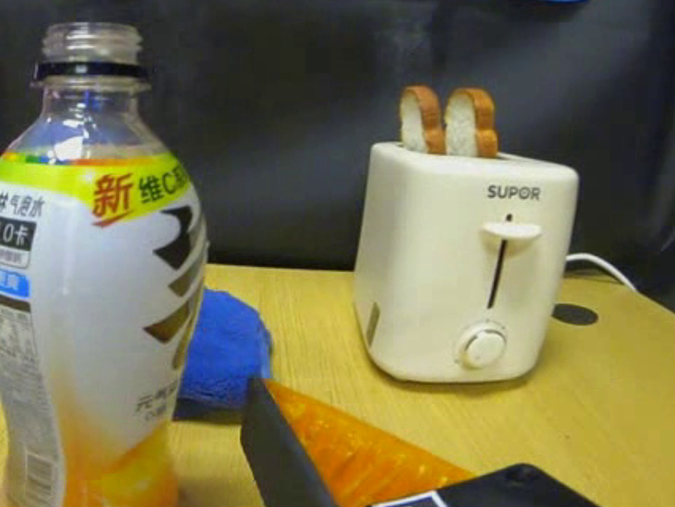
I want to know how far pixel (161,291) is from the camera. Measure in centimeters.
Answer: Approx. 10 centimeters
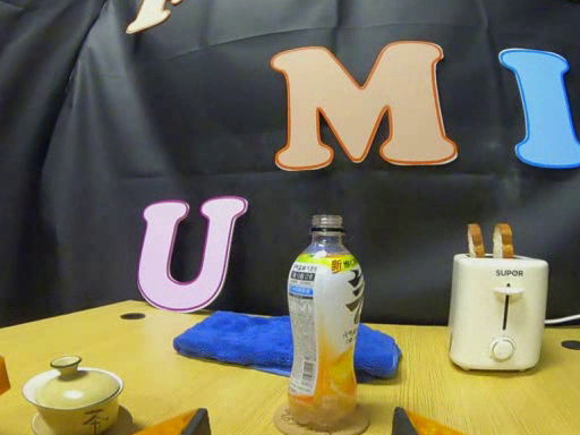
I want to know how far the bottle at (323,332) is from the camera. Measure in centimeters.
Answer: Approx. 25 centimeters
